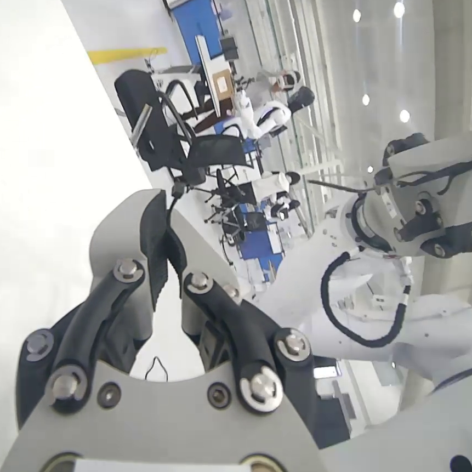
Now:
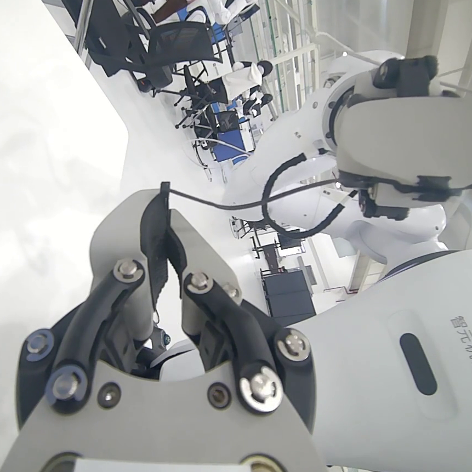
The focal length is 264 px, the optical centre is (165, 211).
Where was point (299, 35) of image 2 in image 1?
[324, 152]
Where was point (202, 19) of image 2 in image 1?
[236, 134]
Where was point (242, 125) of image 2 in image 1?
[269, 227]
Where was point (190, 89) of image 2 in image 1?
[221, 189]
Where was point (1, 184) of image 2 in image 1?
[58, 243]
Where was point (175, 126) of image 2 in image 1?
[204, 221]
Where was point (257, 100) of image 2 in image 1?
[284, 205]
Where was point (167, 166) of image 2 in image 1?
hidden
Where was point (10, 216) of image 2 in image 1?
[58, 272]
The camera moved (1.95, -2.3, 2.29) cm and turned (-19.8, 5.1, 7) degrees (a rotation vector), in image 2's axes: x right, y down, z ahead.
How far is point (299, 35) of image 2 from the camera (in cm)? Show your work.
Match in image 1: (324, 152)
Lens distortion: too large to triangulate
Estimated depth: about 528.1 cm
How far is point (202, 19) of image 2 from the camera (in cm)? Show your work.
Match in image 1: (236, 134)
Lens distortion: too large to triangulate
Estimated depth: about 218.6 cm
